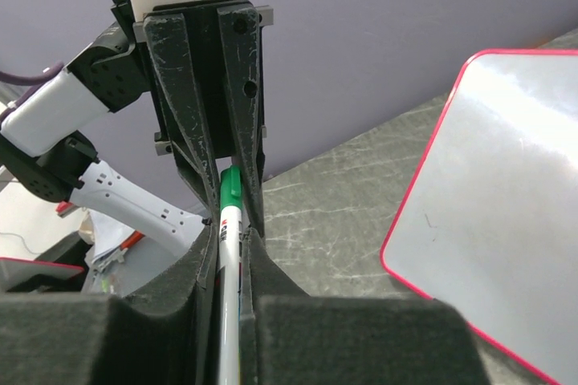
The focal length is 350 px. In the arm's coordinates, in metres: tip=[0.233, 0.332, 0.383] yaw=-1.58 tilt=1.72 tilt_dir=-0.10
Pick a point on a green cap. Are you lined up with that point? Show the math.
Green cap: pixel (231, 184)
Where the gripper would land if it went straight down: (232, 234)
Offset right in the picture ≈ -0.003 m
Offset up in the picture ≈ 0.037 m
Picture right, in the arm's axes = (cos(yaw), sin(yaw)) = (cos(-1.58), sin(-1.58)) = (-0.009, -1.000)
Picture up, in the arm's axes = (-sin(yaw), cos(yaw)) = (1.000, -0.009)
Move = offset right · picture right + offset up · picture up = -0.003 · (-0.009, -1.000) + 0.037 · (1.000, -0.009) = (0.037, 0.003) m
Goal = tip + move = (0.233, 0.332) + (0.037, 0.003) = (0.270, 0.335) m
Distance to move = √(0.037² + 0.003²) = 0.037 m
Lined up (within 0.02 m)? 0.037 ≥ 0.02, so no
